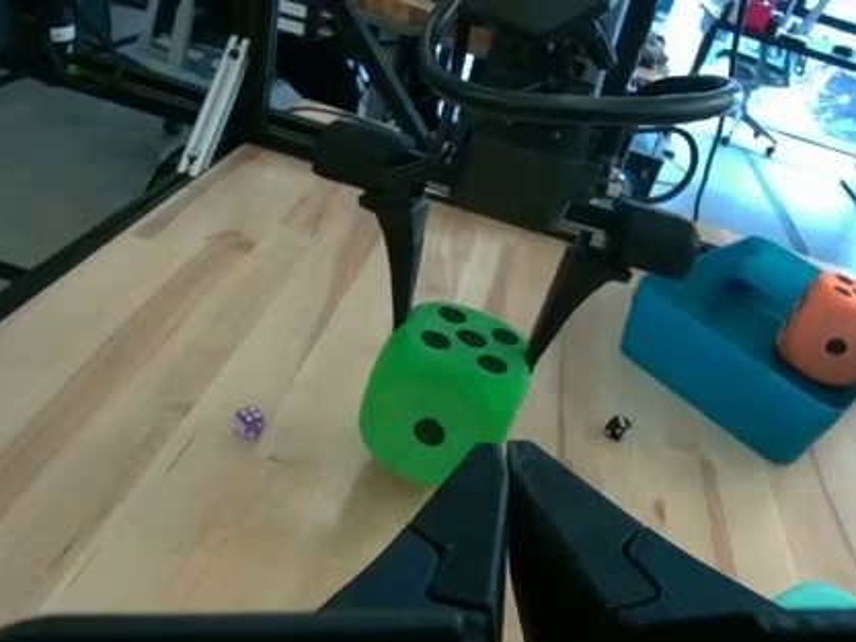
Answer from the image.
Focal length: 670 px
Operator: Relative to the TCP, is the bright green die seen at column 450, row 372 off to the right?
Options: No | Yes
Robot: No
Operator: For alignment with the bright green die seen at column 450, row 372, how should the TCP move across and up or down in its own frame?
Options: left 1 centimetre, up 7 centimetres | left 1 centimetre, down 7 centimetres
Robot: left 1 centimetre, down 7 centimetres
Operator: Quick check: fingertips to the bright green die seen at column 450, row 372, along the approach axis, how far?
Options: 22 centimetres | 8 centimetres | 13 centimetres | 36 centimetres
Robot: 22 centimetres
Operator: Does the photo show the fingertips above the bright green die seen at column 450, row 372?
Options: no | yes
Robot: no
